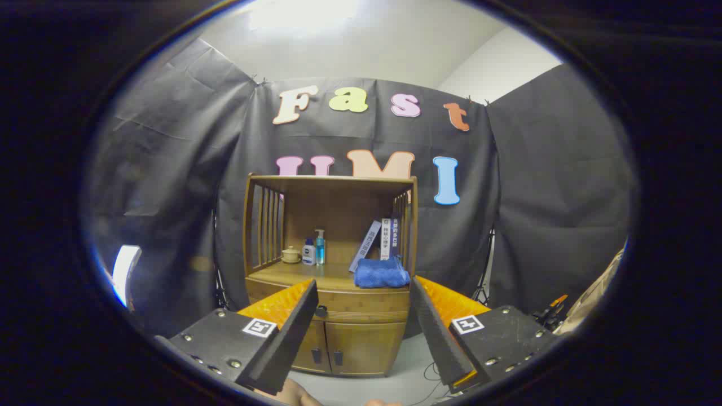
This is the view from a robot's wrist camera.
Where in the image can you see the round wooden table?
not in view

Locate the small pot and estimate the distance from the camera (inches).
291,255, 30.3 inches

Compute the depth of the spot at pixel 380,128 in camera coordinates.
roughly 37.6 inches

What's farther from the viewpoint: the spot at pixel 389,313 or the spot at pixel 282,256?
the spot at pixel 282,256

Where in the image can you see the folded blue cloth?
381,275

